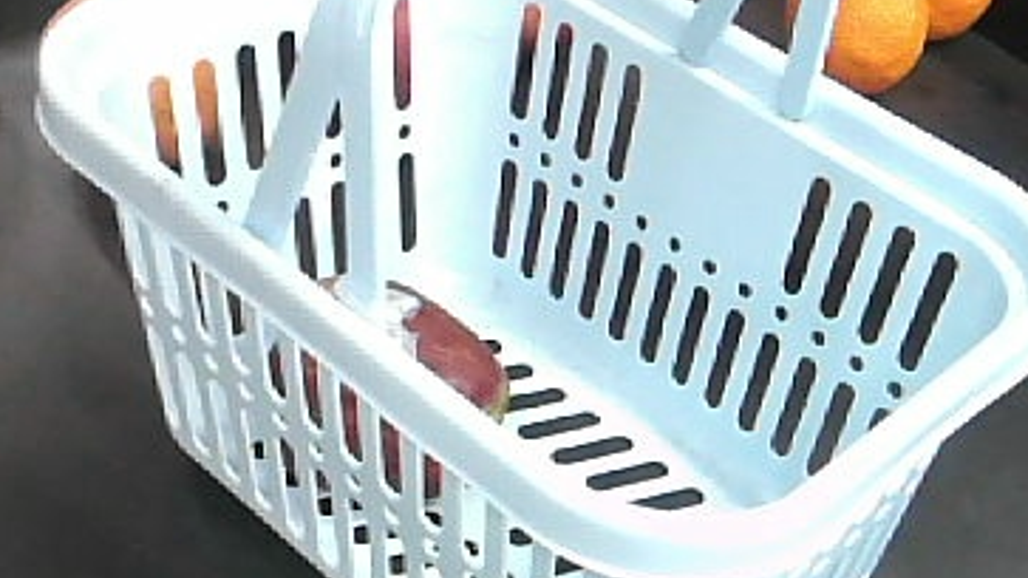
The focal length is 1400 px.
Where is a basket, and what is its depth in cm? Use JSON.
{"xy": [743, 352], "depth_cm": 50.1}
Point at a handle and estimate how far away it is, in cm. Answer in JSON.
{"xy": [341, 35], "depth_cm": 29.0}
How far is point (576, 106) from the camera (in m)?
0.500
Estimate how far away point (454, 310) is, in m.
0.571
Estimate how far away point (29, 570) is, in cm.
45.6
